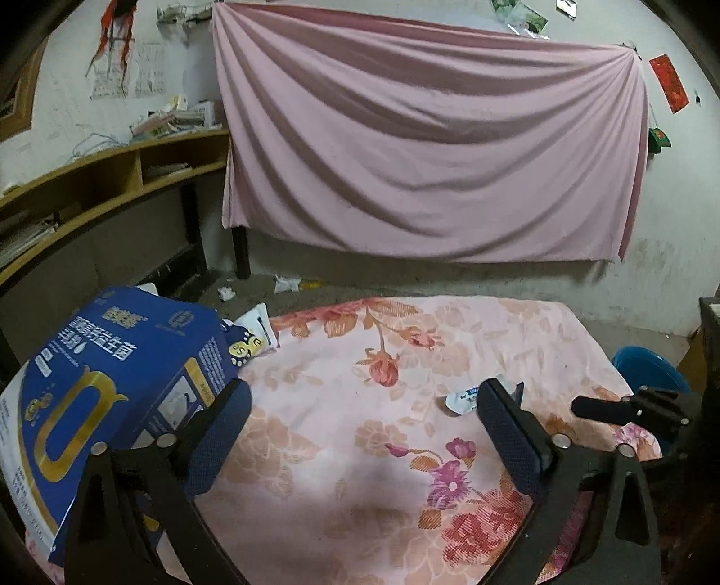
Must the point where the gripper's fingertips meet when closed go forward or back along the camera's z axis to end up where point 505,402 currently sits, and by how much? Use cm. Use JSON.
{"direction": "back", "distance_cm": 4.6}

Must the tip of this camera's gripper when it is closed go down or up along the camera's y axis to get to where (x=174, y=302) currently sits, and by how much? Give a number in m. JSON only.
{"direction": "up", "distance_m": 0.036}

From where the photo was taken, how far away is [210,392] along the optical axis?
14.5 centimetres

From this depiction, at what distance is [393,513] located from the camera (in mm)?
120

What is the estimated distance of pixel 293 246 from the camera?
118.0 centimetres

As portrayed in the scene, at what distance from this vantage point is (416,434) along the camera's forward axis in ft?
0.557

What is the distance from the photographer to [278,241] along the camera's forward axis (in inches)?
46.09

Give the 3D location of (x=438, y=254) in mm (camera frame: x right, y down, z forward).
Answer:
(291, -185, 1004)

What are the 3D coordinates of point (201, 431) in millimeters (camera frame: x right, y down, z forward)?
(-49, 39, 68)

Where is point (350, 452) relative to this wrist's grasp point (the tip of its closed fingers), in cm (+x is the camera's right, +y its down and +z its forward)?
(-0.6, 5.7, 2.2)

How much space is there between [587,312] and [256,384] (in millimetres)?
1615

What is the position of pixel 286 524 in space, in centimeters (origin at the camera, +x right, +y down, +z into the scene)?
(-4.0, 11.9, 11.0)

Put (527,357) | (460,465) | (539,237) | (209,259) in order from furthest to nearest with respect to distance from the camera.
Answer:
(209,259) > (539,237) > (527,357) > (460,465)

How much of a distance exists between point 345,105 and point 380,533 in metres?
1.055

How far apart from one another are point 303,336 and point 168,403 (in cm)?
15.7

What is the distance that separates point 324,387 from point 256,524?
0.113 m

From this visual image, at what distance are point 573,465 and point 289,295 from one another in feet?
3.855

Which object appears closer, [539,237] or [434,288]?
[539,237]

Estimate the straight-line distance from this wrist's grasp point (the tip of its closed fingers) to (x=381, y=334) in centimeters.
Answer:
13.4

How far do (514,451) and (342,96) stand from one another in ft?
3.393

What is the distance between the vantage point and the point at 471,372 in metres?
0.238

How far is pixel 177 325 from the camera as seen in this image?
5.28 inches

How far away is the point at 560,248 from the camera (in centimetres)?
91.7

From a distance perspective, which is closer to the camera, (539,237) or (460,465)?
(460,465)

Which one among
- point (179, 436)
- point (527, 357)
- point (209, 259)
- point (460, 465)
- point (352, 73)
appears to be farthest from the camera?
point (209, 259)

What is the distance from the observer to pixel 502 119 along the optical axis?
2.373 feet

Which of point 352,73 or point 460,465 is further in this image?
point 352,73
